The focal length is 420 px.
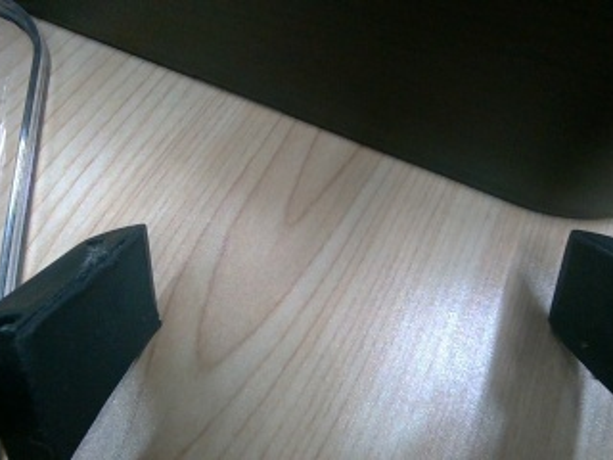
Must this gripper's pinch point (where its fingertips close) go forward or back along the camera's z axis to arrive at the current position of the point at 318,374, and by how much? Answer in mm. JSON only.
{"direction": "back", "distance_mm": 23}

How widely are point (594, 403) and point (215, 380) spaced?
81 mm

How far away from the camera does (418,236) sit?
4.07 inches

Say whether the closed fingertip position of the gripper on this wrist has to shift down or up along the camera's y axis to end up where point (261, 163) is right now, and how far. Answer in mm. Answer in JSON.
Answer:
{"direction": "up", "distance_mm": 25}

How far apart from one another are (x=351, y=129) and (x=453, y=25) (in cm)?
4.1

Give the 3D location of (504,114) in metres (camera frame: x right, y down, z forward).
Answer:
(0.040, -0.024, 0.084)

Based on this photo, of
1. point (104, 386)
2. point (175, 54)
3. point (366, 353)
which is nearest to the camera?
point (104, 386)

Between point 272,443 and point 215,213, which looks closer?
point 272,443

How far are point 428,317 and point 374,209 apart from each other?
0.030m

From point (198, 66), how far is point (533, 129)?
0.088 m

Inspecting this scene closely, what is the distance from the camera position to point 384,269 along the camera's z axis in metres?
0.100

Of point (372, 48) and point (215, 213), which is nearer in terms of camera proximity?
point (372, 48)

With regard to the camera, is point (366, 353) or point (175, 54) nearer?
point (366, 353)

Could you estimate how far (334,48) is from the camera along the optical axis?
0.297 ft

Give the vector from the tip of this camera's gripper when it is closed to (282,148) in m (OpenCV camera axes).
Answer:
(-0.018, -0.030, 0.002)

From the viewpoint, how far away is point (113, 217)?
0.107m

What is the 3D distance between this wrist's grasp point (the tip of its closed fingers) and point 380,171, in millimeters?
25

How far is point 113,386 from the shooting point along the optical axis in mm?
72

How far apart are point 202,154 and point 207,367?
0.056 meters

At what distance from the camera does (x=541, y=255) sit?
0.101m

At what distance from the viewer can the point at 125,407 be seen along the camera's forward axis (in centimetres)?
8.8

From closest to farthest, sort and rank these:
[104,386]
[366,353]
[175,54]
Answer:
[104,386] → [366,353] → [175,54]

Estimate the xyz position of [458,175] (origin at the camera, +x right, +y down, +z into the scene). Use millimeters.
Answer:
(39, -14, 106)

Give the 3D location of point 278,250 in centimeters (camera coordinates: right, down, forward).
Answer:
(-0.7, 0.5, 10.2)

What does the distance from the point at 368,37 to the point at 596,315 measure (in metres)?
0.068

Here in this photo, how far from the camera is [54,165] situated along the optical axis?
0.113 m

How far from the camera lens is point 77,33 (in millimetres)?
133
